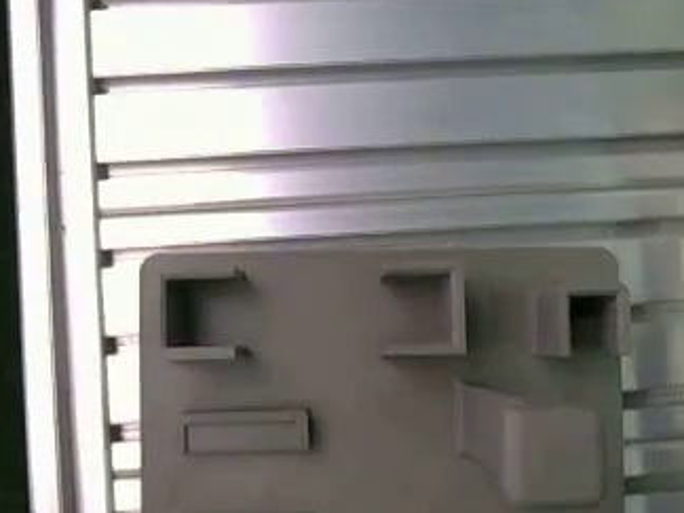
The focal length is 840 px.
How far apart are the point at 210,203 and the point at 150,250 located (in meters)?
0.035

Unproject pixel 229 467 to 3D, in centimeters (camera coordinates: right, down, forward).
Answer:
(-5.0, 9.4, 36.9)

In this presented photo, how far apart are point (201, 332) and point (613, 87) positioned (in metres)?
0.223

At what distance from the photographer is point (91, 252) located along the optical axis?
0.385 meters

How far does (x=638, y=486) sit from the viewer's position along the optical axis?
0.380 m

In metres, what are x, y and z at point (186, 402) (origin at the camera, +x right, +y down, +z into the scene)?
(-0.070, 0.066, 0.374)

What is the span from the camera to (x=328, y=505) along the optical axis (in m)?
0.370

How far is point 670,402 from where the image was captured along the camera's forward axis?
38.4 cm

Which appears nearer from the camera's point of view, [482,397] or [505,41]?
[482,397]

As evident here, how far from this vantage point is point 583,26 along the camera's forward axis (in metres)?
0.398

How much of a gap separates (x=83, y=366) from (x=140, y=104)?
123 mm

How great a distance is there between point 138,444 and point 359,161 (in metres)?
0.165

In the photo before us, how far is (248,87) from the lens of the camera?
1.295ft

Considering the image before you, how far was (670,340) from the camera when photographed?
0.386m

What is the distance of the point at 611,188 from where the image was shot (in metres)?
0.393

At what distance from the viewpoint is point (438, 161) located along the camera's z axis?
393mm

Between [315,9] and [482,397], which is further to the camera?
[315,9]

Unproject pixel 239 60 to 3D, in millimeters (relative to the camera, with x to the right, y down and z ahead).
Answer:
(-47, -91, 395)

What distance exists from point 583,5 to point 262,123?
0.529 ft

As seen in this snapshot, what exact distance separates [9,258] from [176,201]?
0.928 m
